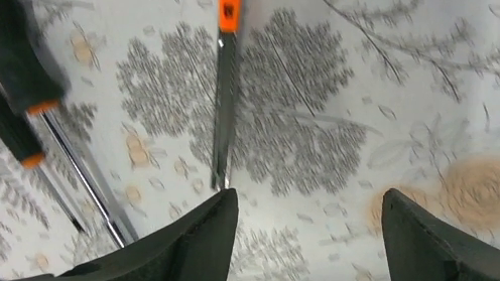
How far in front of the end effector tip, along its axis, is the small screwdriver seen at (11, 127)? ~6.4cm
What side-to-side motion aligns the claw with the small screwdriver seen at (11, 127)? Left 16.3cm
